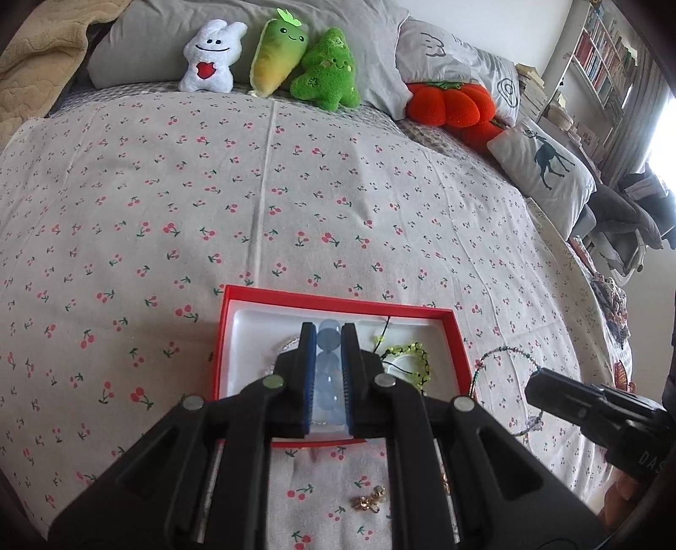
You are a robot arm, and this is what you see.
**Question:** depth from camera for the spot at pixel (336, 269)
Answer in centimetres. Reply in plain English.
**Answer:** The camera sees the spot at pixel (336, 269) at a depth of 25 centimetres.

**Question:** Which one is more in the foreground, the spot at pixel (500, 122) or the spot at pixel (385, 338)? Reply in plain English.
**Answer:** Comparing the spot at pixel (500, 122) and the spot at pixel (385, 338), the smaller distance from the camera belongs to the spot at pixel (385, 338).

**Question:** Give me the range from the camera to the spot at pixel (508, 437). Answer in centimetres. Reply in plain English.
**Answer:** Along the camera's viewing axis, the spot at pixel (508, 437) is 5 centimetres out.

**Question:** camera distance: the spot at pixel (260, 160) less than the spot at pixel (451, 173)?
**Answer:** Yes

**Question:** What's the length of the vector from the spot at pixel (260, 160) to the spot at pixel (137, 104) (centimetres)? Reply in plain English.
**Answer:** The actual distance between the spot at pixel (260, 160) and the spot at pixel (137, 104) is close to 23 centimetres.

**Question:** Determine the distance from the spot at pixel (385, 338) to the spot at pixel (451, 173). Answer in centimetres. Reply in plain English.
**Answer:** Measured point to point, the spot at pixel (385, 338) and the spot at pixel (451, 173) are 42 centimetres apart.

